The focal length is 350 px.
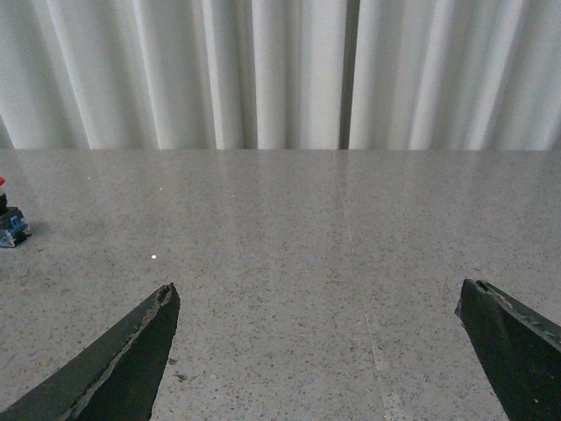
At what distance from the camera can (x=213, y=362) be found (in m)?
0.266

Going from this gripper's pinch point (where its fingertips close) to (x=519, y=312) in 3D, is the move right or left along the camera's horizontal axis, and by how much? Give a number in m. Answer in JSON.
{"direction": "right", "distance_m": 0.048}

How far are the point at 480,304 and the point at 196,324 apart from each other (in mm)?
252

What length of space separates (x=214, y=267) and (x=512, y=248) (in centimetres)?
33.4

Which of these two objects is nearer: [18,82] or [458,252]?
[458,252]

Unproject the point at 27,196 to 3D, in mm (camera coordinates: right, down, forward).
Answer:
(-372, -27, 507)

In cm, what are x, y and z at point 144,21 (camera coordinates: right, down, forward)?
(-22.9, -32.3, 57.8)

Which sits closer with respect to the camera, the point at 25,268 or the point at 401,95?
the point at 25,268

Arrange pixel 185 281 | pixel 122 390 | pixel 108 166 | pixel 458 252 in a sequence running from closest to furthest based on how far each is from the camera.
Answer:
pixel 122 390 < pixel 185 281 < pixel 458 252 < pixel 108 166

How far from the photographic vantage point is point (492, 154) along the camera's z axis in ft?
2.109

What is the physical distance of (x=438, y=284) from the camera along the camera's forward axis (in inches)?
13.41

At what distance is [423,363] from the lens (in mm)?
264

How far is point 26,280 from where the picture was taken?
13.60 inches

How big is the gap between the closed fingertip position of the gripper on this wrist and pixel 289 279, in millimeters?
251

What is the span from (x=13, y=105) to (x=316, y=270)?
67.0 centimetres

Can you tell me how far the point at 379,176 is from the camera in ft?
1.841

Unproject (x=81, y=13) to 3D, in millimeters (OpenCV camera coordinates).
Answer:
(-337, -341, 585)

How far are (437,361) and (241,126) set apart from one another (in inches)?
21.83

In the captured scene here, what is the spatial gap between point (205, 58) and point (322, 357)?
56.3 centimetres

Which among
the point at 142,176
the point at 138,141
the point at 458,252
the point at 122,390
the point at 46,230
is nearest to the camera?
the point at 122,390

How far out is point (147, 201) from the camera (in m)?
0.492

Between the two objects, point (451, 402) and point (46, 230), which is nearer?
point (451, 402)

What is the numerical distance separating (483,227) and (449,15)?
0.363 meters

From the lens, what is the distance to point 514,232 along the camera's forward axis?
0.419m

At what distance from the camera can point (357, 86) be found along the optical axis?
2.059ft

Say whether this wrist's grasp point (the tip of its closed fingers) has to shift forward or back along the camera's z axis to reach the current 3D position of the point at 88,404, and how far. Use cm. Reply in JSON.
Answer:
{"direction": "back", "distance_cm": 4.0}

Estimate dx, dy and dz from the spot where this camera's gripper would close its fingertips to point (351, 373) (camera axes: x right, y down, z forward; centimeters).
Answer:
(4.4, 9.5, 15.7)
